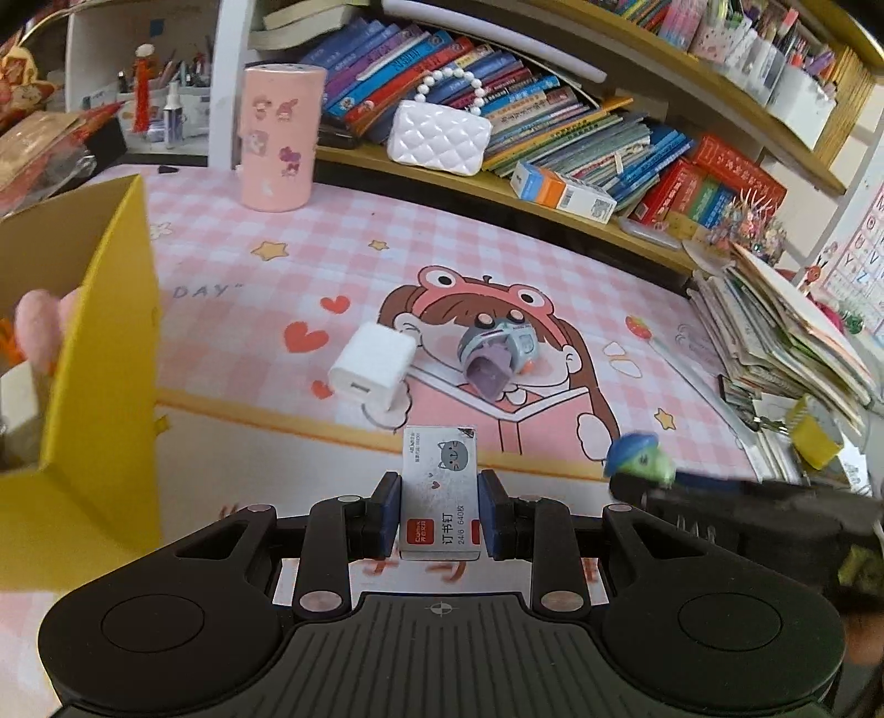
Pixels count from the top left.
Not the length, the width: how wide is the white charger cube (inches)? Return JSON.

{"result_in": 1.8}

How far from the small white staple box at 440,492 is the pink desk mat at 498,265 (inches)? Return JSON.

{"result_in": 13.8}

how far is it the white quilted purse at 438,136 to the pink cylindrical holder at 278,138
Give it in inches. Return JSON.

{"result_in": 8.2}

how far away is the white charger cube at 372,368 from the yellow box at 104,343
Give it in inches. Return JSON.

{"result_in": 6.4}

